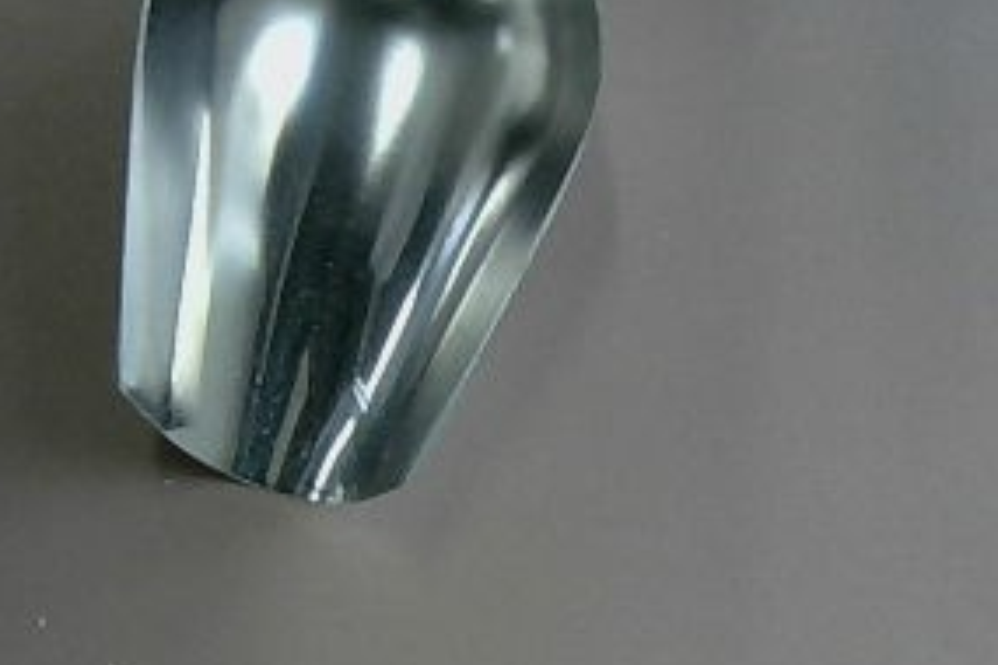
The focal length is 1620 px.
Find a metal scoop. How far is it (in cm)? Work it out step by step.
Location: (358, 148)
Endpoints: (135, 88), (590, 118)
Apparent size = sqrt((590 - 135)^2 + (118 - 88)^2) = 456 px
Physical size ≈ 9.6 cm
Depth = focal length * physical size / apparent size = 1620 * 9.6 / 456 = 34.1 cm
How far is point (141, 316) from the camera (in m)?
0.351
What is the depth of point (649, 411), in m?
0.385
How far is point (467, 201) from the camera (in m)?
0.355
